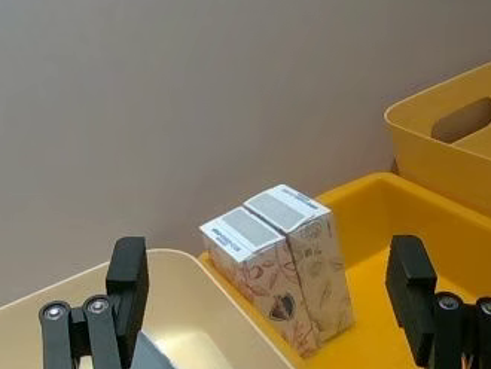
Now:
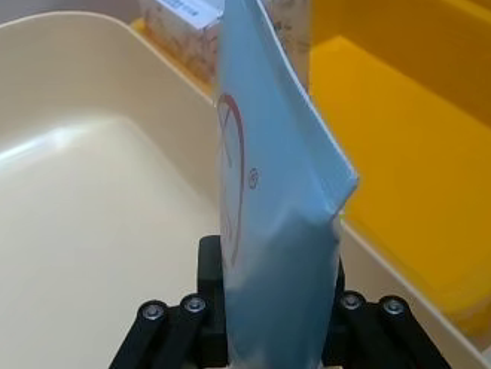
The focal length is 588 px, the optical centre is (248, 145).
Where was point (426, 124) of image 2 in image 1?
hidden
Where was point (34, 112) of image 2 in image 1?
hidden
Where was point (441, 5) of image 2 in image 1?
[457, 219]
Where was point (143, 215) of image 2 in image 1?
out of view
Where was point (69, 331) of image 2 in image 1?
out of view
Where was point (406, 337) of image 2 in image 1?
on the gripper
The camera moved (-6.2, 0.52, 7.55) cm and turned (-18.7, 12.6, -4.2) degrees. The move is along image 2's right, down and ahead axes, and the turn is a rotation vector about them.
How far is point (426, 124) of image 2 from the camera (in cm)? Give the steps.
In image 1: hidden, so can't triangulate
Depth: about 37.1 cm
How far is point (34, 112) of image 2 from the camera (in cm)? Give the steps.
In image 1: hidden, so can't triangulate
Depth: about 36.2 cm
